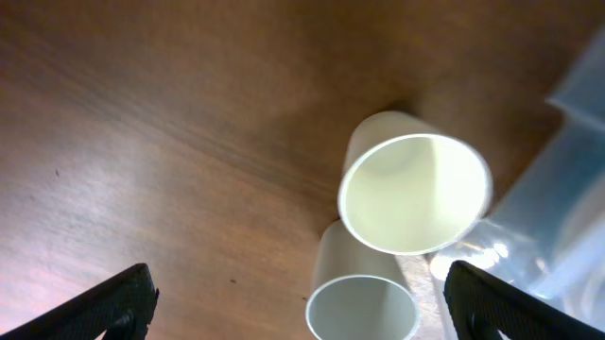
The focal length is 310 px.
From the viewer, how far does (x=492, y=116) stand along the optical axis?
22.5 cm

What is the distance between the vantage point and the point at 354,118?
235mm

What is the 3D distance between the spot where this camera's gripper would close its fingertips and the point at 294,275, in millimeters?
224

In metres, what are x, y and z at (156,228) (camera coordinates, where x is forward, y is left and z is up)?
(0.297, 0.143, -0.056)

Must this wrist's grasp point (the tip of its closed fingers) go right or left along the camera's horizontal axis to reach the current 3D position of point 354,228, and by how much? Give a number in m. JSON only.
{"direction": "right", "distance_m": 0.030}

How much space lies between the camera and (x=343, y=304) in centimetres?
24.9

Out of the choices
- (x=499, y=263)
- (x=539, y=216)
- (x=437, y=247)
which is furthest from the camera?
(x=499, y=263)

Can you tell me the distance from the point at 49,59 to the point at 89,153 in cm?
7.9

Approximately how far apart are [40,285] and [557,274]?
481 mm

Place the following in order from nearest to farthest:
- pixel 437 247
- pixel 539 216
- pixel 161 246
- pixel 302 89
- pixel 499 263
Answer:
pixel 437 247, pixel 302 89, pixel 539 216, pixel 499 263, pixel 161 246

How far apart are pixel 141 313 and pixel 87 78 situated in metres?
0.23

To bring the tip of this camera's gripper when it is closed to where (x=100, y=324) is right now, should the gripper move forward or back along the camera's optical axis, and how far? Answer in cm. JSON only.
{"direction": "back", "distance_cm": 2.4}

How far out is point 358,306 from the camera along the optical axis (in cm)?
24.9

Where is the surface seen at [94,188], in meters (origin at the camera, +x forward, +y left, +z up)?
(0.283, 0.195, -0.016)

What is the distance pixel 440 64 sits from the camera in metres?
0.21

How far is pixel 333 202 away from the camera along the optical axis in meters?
0.27

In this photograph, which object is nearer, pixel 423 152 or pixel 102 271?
pixel 423 152

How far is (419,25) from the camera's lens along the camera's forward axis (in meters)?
0.20

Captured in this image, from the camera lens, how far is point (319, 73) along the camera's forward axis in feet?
0.73

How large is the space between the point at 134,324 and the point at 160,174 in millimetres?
206

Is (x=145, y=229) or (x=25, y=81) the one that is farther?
(x=145, y=229)

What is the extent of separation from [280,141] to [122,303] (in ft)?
0.59

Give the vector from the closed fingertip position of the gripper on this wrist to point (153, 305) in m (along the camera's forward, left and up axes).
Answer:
(0.002, 0.047, -0.009)

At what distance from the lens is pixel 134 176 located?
27.3 centimetres

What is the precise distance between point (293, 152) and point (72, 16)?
0.622 feet

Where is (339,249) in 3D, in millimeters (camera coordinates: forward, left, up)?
(227, -27, -58)

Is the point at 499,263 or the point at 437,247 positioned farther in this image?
the point at 499,263
